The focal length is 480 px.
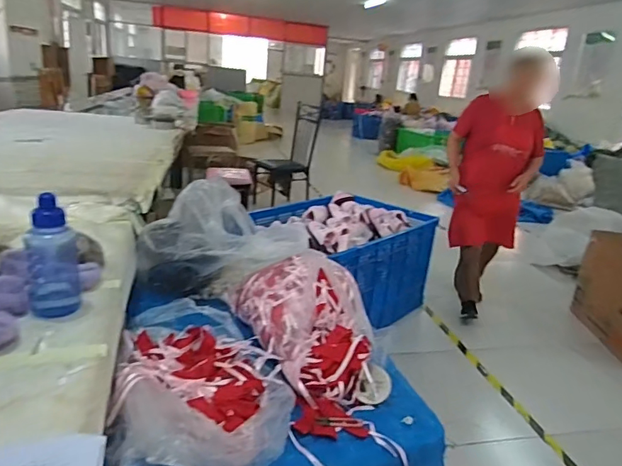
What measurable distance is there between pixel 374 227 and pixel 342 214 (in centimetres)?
16.4

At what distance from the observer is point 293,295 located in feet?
3.969

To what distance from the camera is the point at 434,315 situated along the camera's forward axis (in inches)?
99.90

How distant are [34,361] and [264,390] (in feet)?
1.372

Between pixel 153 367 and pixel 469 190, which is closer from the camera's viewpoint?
pixel 153 367

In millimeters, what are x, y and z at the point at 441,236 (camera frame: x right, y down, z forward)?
(708, 18, 2577)

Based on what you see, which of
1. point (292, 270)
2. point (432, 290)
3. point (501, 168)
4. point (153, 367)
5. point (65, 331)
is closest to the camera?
point (65, 331)

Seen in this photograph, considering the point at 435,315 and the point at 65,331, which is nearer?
the point at 65,331

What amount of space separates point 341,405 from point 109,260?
65.3 cm

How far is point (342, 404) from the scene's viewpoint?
3.320 feet

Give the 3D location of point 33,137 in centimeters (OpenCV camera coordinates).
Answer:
(-134.0, -46.1, 235.2)

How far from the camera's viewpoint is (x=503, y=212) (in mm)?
2458

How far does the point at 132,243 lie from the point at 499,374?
196.6cm

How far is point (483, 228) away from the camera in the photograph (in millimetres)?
2509

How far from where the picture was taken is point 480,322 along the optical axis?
8.260 feet

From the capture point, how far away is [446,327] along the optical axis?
8.062 ft

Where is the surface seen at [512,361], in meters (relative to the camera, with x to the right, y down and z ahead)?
(1.044, 0.665, 2.453)

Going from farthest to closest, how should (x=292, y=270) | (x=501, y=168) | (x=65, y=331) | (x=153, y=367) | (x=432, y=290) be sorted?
(x=432, y=290) > (x=501, y=168) > (x=292, y=270) > (x=153, y=367) > (x=65, y=331)

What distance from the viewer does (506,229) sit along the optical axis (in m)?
2.484

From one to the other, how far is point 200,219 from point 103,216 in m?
0.325

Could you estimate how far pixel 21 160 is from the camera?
6.602 feet

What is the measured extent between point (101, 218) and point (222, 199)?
0.362 meters
